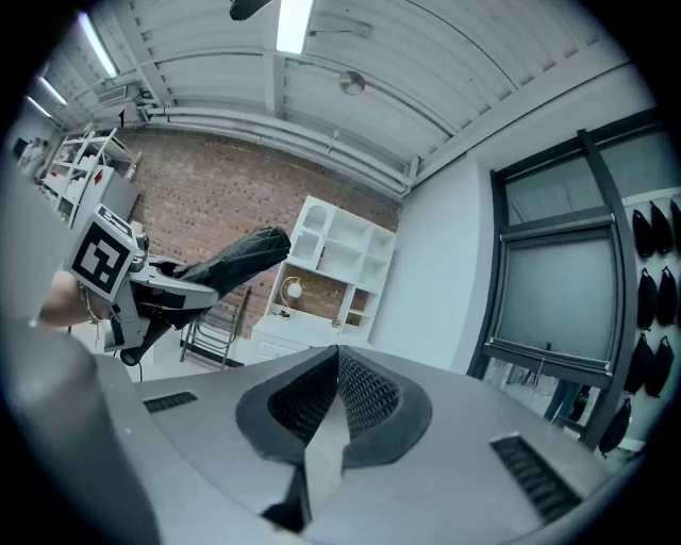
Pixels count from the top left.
Of the two, the spot at [308, 250] and the spot at [397, 277], which is closest to the camera?
Answer:
spot at [308, 250]
Find the depth of the spot at [296, 157]. Answer in feet.
Answer:
5.3
Tell me how far into the scene the spot at [343, 202] sits, measured from the camera. Answer in feet.
Answer:
5.8
Measure the straight-line distance from the spot at [316, 323] to the spot at [308, 250]. Answer in feet.
Answer:
2.4
